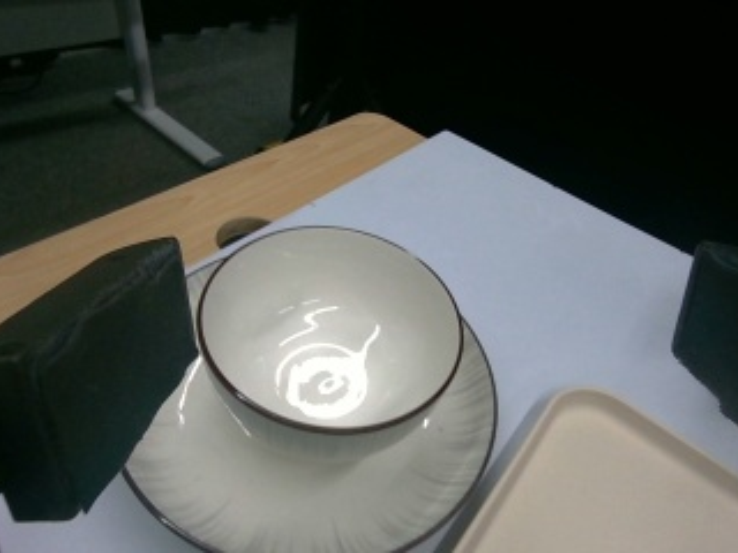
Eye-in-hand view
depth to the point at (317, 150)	19 in
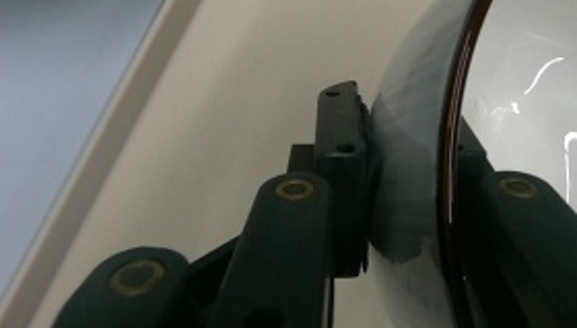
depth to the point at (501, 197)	3 in
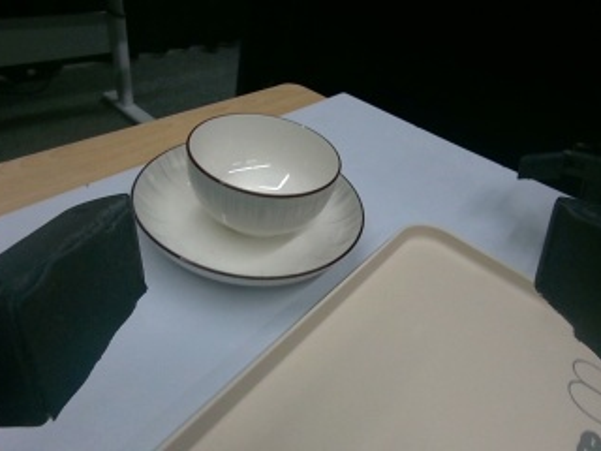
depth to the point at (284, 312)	11 in
